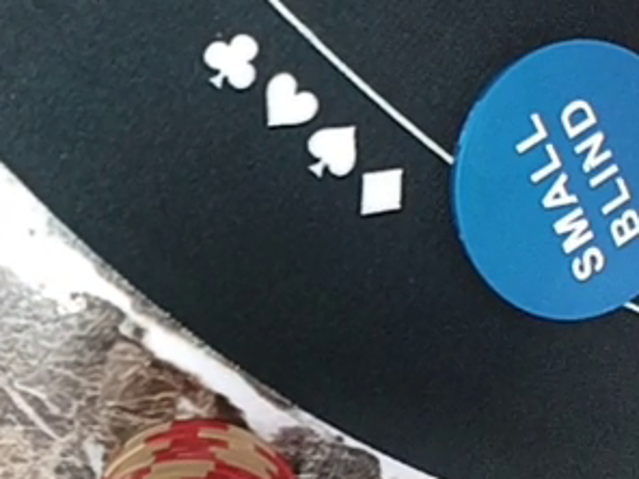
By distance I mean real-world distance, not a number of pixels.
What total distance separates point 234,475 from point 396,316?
1.55 inches

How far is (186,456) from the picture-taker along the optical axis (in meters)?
0.116

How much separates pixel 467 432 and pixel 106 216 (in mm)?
78

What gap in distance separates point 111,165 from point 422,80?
5.3 centimetres

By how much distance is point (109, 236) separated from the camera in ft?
0.393

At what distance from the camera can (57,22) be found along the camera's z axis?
0.110 m

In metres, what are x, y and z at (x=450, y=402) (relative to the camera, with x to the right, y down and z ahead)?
(0.025, 0.030, 0.135)

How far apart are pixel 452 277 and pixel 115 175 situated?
2.37 inches

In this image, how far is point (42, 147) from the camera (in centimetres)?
11.5

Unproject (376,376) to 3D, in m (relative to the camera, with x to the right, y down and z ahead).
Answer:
(0.011, 0.024, 0.132)

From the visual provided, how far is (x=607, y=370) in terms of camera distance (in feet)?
0.452

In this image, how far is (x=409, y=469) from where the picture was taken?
13.9 cm

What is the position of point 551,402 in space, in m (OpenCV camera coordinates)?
(0.046, 0.031, 0.138)

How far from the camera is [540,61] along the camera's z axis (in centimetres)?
11.9

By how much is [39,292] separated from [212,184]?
0.036m

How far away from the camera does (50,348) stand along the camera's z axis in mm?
125

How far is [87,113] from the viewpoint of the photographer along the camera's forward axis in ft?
0.375
